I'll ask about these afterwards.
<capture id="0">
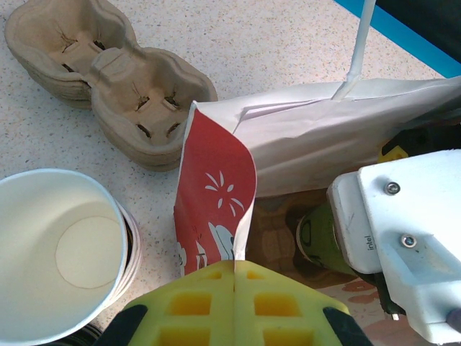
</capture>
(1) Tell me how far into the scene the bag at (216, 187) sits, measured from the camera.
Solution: 3.9 in
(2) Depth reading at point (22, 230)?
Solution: 6.8 in
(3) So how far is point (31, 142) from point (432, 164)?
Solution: 14.9 in
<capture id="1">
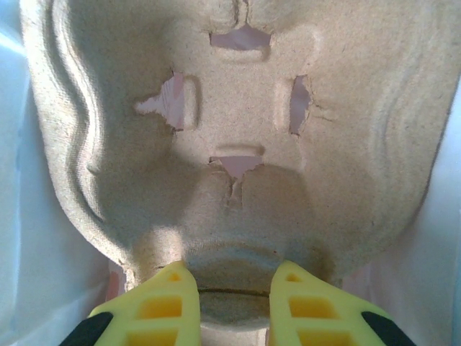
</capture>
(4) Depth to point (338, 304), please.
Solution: 2.6 in
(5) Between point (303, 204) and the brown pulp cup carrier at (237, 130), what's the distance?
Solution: 1.4 in
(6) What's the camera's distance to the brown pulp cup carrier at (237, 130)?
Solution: 4.0 in
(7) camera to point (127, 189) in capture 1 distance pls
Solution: 3.5 in
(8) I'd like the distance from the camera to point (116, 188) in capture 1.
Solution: 3.4 in
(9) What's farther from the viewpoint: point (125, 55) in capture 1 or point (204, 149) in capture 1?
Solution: point (204, 149) in capture 1
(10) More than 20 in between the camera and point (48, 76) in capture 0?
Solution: no
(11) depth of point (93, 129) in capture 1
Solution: 3.0 in
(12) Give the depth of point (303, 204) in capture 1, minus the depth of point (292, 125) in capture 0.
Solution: -1.5 in
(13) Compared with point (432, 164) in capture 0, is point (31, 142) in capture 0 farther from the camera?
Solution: yes
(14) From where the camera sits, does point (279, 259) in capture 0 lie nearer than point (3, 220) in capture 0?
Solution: no
